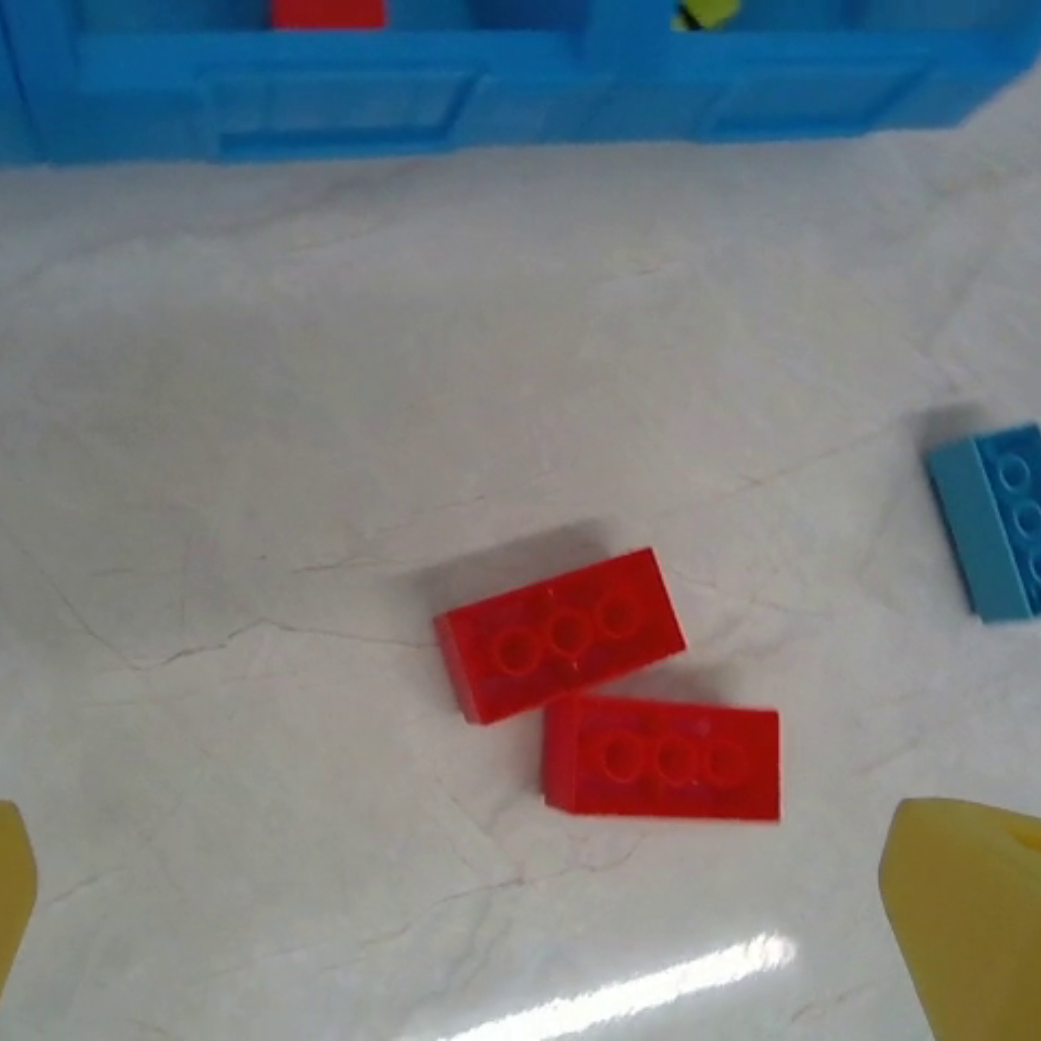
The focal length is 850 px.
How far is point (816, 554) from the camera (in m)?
0.28
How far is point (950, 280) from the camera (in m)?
0.32
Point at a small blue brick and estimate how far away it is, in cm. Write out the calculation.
Location: (1018, 551)
Edge pixels: (981, 436), (1040, 615)
Size in the image = √((1040 - 981)² + (615 - 436)²) = 188 px
Physical size ≈ 6.2 cm
Distance from the camera = focal length × physical size / size in the image = 850 × 6.2 / 188 = 28.0 cm
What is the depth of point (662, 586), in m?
0.24
